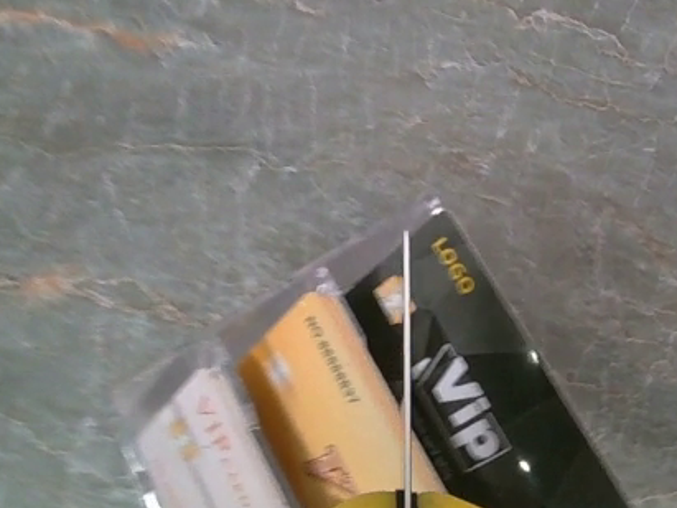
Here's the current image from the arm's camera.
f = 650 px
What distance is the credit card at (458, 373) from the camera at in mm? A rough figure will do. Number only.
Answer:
156
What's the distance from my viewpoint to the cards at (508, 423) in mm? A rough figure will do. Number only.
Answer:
149
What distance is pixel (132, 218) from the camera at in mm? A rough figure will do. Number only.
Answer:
240
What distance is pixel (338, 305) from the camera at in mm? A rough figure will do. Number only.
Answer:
163
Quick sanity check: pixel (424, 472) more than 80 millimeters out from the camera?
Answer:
Yes.
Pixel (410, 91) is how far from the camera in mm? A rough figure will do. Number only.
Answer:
243
